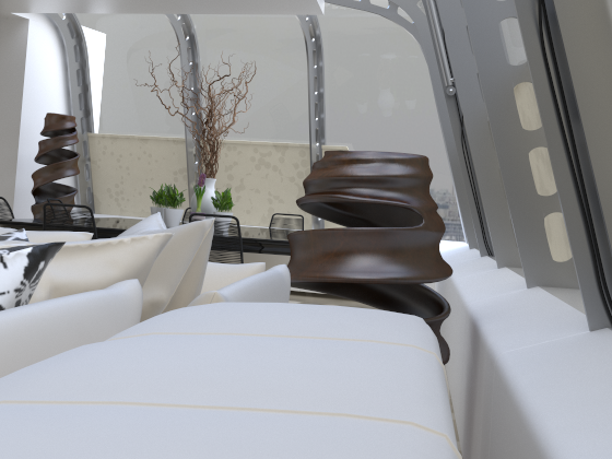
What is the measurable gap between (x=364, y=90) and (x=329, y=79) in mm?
429

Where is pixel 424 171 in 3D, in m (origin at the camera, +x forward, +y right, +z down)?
(3.54, 0.44, -0.21)

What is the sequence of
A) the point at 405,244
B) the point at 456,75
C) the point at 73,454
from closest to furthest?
the point at 73,454
the point at 405,244
the point at 456,75

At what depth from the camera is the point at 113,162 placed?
1212cm

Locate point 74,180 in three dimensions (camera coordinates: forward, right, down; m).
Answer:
(12.15, -2.84, -0.61)

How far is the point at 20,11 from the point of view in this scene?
10612mm

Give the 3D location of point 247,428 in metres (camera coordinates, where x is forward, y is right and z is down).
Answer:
(0.71, -0.04, 0.14)

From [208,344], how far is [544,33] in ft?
6.22

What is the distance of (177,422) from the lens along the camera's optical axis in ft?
2.38

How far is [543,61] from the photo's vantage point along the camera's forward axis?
2691 mm

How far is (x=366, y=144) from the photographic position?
10944 millimetres

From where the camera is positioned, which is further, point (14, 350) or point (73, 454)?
point (14, 350)

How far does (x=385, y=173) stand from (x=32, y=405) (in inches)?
106

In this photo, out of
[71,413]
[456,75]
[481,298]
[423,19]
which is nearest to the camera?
[71,413]

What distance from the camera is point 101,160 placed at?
1218 cm

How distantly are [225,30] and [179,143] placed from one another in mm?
1525

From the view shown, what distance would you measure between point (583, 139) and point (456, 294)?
270 centimetres

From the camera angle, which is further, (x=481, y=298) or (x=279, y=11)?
(x=279, y=11)

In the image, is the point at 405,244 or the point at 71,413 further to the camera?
the point at 405,244

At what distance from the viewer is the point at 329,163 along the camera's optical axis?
353 centimetres

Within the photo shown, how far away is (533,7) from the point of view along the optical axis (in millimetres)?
2690

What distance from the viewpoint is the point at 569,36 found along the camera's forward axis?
2.60m

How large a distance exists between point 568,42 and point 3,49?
9.65 m
